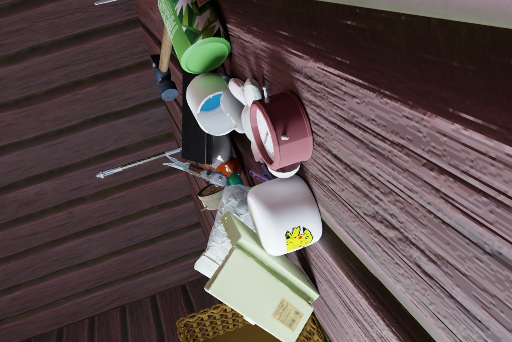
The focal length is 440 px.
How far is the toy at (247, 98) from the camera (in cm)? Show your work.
Edge pixels: (234, 77), (264, 162)
True span ≈ 12.4 cm
Span in the image = √((264 − 234)² + (162 − 77)²) = 90 px
Distance = focal length × true span ÷ span in the image = 440 × 12.4 ÷ 90 = 60.6 cm
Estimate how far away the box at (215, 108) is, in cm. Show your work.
Edge pixels: (204, 72), (240, 133)
True span ≈ 11.1 cm
Span in the image = √((240 − 204)² + (133 − 72)²) = 71 px
Distance = focal length × true span ÷ span in the image = 440 × 11.1 ÷ 71 = 68.8 cm
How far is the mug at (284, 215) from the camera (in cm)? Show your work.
Edge pixels: (273, 179), (298, 249)
True span ≈ 9.7 cm
Span in the image = √((298 − 273)² + (249 − 179)²) = 74 px
Distance = focal length × true span ÷ span in the image = 440 × 9.7 ÷ 74 = 57.7 cm
